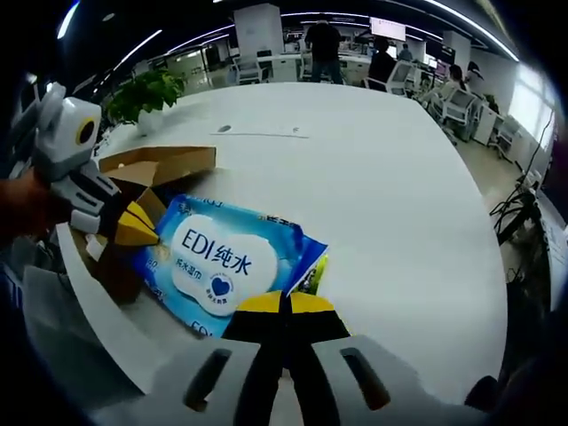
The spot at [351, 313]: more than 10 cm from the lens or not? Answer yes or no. yes
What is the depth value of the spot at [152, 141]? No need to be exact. 55 cm
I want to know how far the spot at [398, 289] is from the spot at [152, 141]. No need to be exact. 83 cm
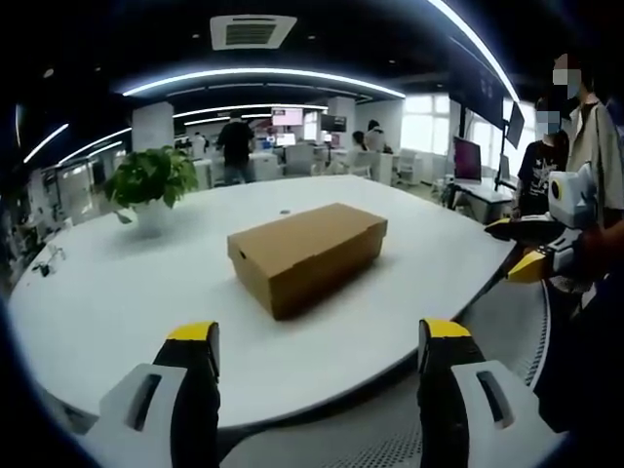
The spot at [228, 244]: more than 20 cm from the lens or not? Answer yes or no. yes
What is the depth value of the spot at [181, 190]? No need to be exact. 57 cm
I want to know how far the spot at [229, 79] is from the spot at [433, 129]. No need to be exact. 528 cm
